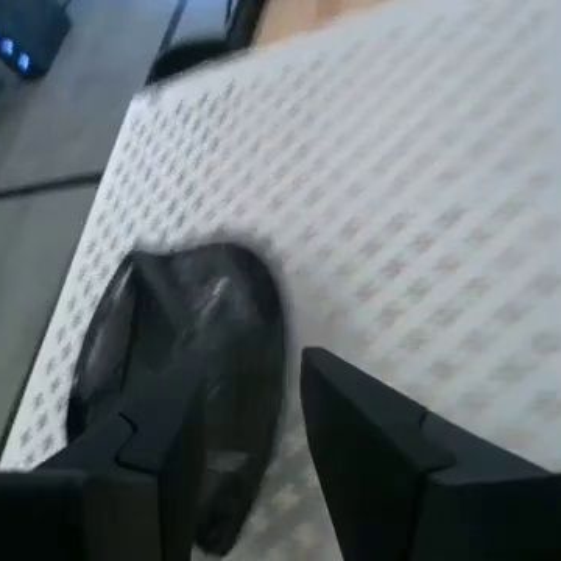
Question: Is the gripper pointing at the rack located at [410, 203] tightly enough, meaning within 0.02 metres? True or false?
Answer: False

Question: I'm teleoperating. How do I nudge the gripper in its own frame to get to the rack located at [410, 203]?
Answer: Right 0.054 metres / up 0.025 metres / forward 0.064 metres

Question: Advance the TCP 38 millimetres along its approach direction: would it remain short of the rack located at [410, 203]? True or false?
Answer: True

